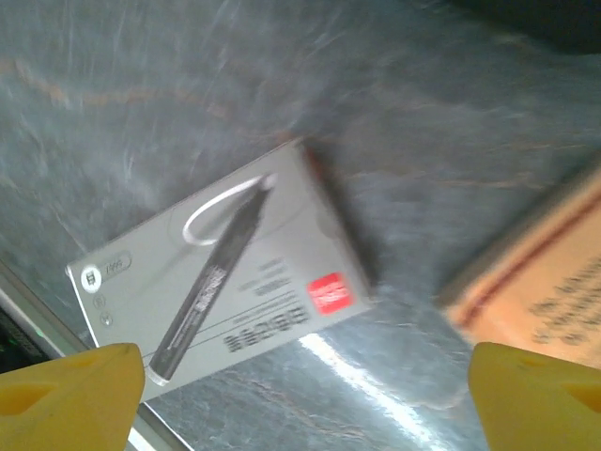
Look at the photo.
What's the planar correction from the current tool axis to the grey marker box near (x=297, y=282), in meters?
left by 0.004, then down by 0.026
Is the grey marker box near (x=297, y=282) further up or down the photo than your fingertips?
up
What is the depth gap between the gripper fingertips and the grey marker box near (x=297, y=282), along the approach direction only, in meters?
0.072
